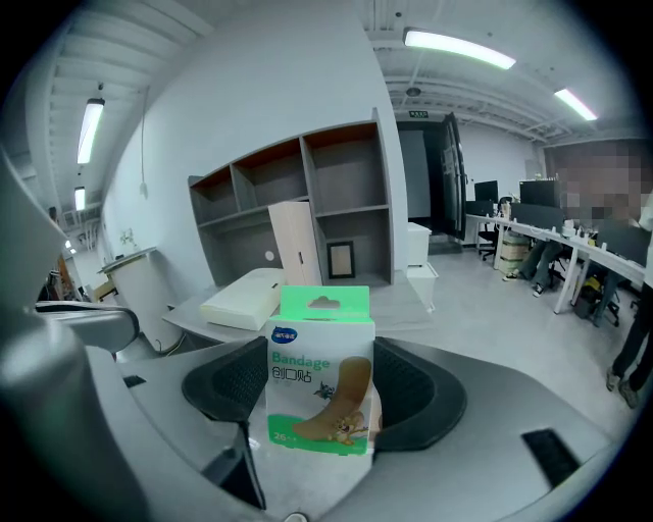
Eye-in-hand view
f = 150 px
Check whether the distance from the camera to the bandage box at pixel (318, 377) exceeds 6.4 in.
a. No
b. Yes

a

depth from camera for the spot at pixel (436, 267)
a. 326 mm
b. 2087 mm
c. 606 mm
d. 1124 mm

b

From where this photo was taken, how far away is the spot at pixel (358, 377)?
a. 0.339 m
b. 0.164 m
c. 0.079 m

c

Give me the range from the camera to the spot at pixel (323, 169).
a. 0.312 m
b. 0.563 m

b

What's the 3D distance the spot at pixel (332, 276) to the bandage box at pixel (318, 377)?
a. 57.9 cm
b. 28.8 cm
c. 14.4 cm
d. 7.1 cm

a

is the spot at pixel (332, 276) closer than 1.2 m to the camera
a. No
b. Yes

b

